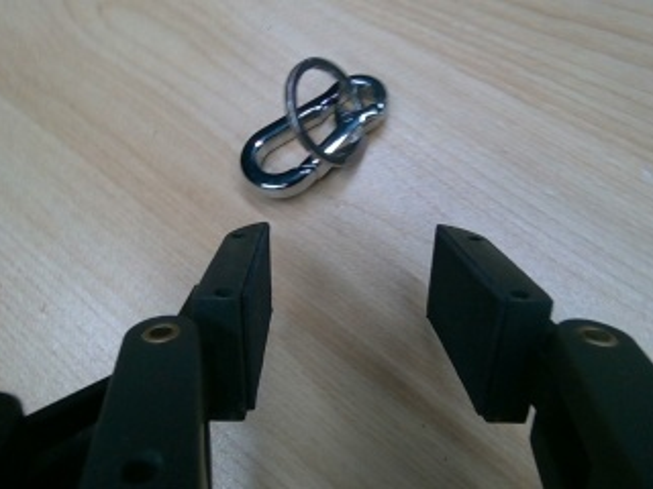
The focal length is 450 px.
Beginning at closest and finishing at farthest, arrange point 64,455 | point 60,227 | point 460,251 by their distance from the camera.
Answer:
1. point 64,455
2. point 460,251
3. point 60,227

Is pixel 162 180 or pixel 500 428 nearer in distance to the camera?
pixel 500 428

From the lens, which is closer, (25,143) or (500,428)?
(500,428)

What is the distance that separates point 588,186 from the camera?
122 millimetres

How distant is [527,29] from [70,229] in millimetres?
152

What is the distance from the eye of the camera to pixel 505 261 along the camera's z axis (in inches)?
3.15

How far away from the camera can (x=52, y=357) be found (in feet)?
0.381

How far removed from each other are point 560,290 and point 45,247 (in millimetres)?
142

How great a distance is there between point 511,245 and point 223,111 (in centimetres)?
9.3

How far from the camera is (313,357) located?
11.2 cm

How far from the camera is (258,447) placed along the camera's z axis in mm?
107

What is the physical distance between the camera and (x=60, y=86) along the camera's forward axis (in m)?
0.144

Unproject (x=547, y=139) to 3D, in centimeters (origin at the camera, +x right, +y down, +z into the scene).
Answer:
(6.3, -3.0, 12.7)

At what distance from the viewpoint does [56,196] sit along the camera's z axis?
131mm

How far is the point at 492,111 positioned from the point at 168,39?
0.107 metres

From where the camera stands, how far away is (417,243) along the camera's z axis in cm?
12.0

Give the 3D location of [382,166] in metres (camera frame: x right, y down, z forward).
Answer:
(0.016, -0.022, 0.128)

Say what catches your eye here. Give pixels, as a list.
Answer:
- key ring (313,139)
